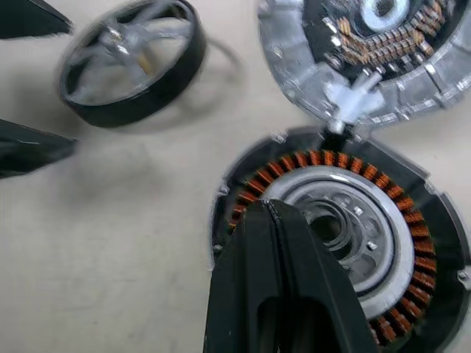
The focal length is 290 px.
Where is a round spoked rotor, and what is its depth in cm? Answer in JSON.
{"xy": [137, 58], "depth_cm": 14.5}
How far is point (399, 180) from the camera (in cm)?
11.8
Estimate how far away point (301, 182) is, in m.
0.115
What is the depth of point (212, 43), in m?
0.186
